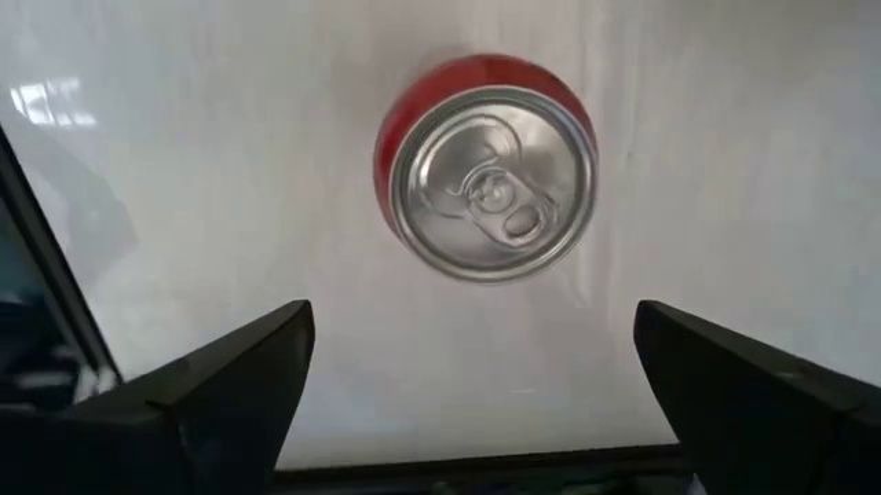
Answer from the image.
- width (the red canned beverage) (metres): 0.058
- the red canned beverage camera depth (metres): 0.116
